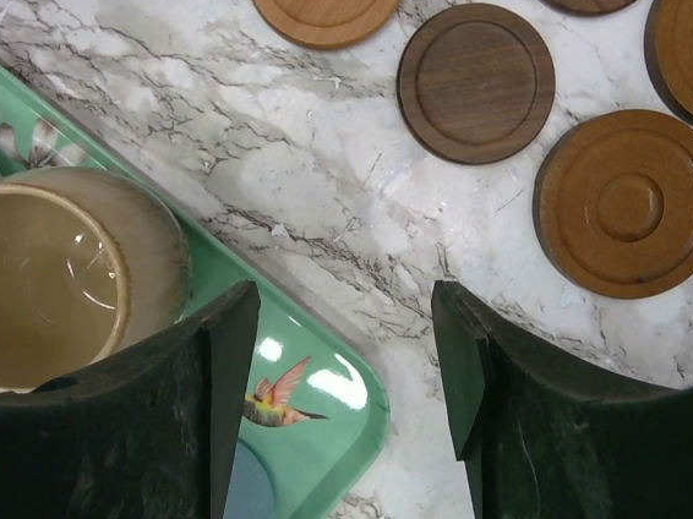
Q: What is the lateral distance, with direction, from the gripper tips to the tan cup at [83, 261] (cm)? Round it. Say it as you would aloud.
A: Fifteen centimetres to the left
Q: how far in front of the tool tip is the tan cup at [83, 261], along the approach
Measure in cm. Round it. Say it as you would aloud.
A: Seven centimetres
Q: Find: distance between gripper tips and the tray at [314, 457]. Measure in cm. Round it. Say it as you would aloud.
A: Nineteen centimetres
